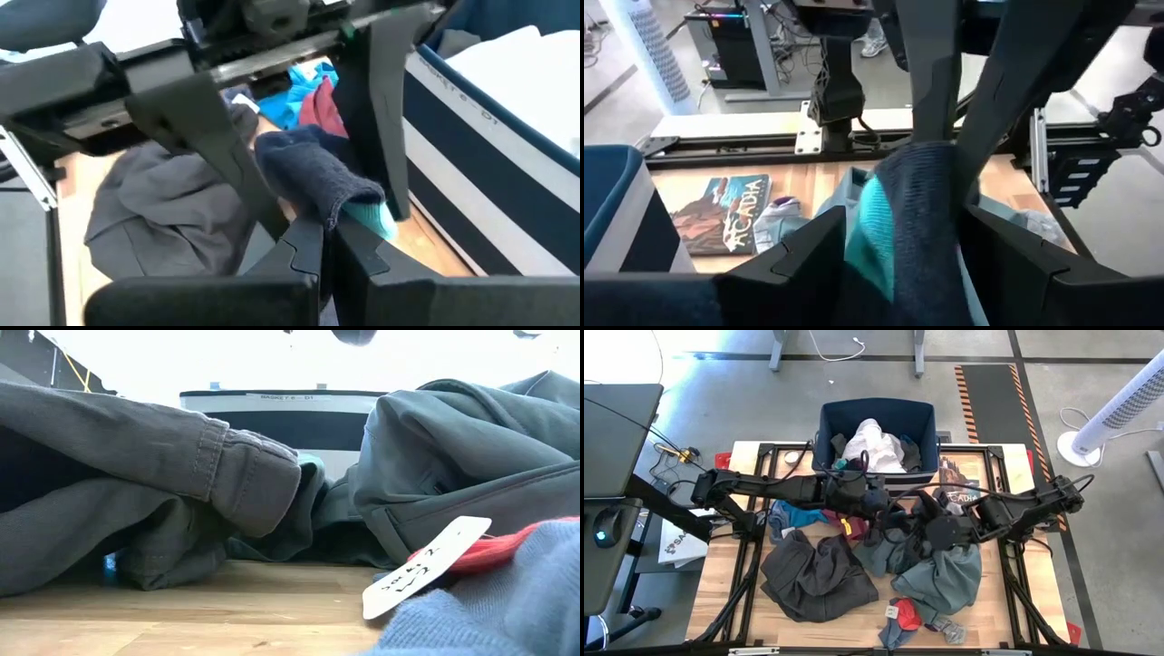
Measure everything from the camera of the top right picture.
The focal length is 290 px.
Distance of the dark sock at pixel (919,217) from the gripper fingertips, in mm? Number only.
26

